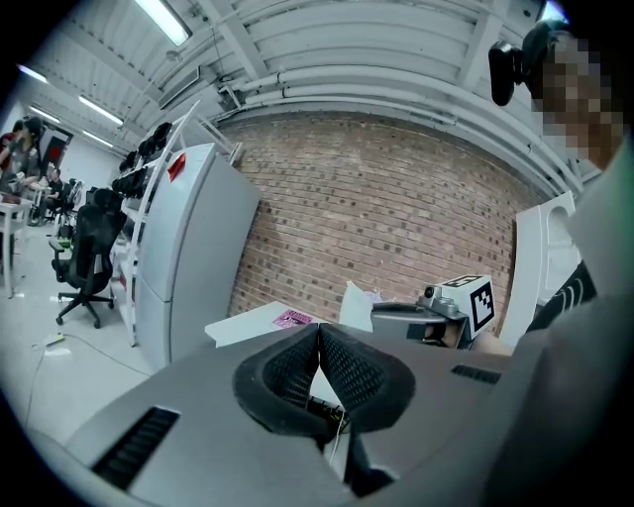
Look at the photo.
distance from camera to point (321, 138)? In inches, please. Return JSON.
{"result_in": 46.3}
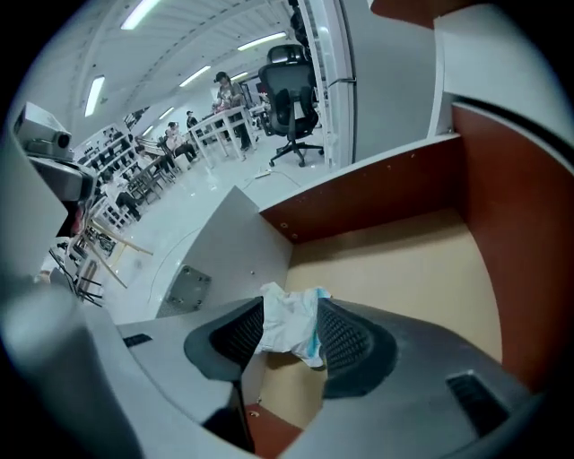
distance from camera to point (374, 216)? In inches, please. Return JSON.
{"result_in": 6.7}
